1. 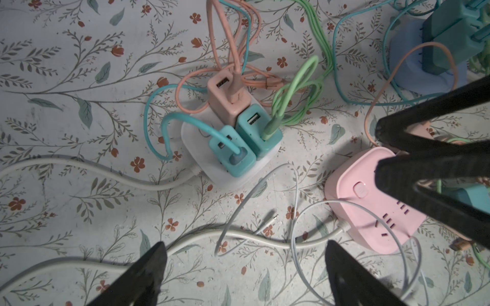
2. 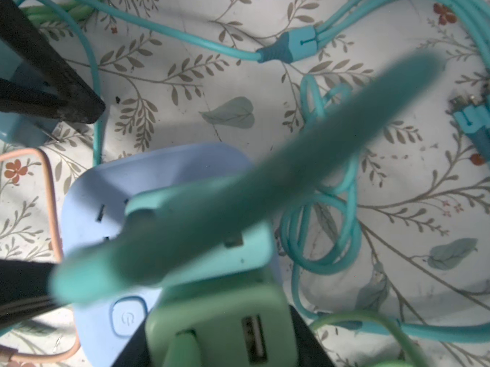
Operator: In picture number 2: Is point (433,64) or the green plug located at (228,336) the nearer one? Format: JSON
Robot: {"result": "green plug located at (228,336)"}
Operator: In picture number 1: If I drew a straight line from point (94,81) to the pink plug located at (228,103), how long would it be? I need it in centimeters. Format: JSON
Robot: {"result_cm": 19.8}
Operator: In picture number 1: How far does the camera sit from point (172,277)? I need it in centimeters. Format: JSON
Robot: {"result_cm": 19.0}
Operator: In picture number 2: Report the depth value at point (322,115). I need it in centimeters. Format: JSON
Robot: {"result_cm": 14.2}
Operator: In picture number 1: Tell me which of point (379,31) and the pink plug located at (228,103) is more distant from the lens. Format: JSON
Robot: {"result": "point (379,31)"}
